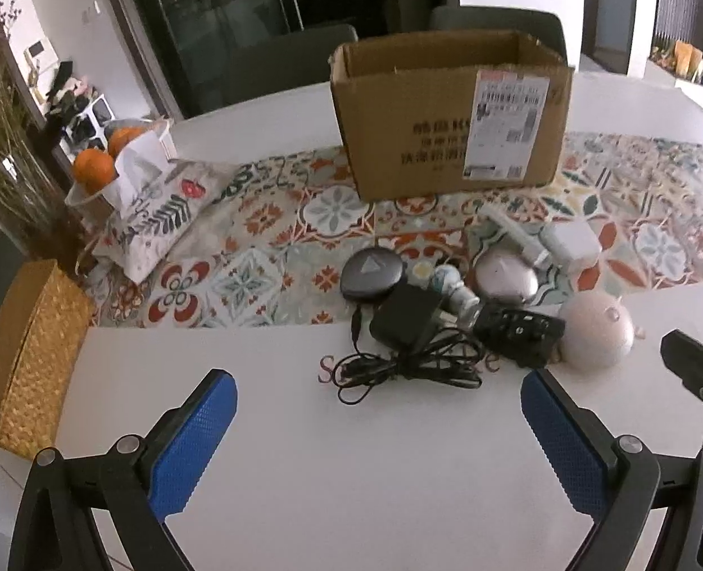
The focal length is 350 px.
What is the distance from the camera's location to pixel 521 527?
17.7 centimetres

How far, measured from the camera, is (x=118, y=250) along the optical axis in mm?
390

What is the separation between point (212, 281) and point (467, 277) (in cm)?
27.3

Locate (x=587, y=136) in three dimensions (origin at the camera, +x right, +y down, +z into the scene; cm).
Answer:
(35.4, -22.6, 39.8)

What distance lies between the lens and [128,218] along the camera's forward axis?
0.379 m

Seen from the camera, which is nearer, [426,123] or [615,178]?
[426,123]

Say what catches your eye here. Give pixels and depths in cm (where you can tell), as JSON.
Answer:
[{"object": "white adapter", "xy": [574, 244], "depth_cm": 26.5}, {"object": "white table", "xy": [383, 483], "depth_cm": 22.1}, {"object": "woven basket", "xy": [26, 359]}, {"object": "pink oval case", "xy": [507, 275], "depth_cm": 26.3}, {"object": "black remote-like block", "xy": [521, 328], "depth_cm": 23.1}, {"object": "open cardboard box", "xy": [450, 112], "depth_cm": 28.9}]

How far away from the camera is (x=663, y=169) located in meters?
0.330

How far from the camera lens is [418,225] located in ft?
1.164

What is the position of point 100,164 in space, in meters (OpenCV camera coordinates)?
(-0.429, -0.198, 0.444)

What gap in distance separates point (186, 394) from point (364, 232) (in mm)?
248

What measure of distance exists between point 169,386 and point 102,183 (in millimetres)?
389

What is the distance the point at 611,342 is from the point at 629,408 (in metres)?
0.063

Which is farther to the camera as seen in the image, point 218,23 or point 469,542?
point 218,23

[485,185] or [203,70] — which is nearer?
[485,185]

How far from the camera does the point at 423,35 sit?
13.59 inches

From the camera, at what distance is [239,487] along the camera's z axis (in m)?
0.237

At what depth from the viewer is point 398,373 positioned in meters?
0.247
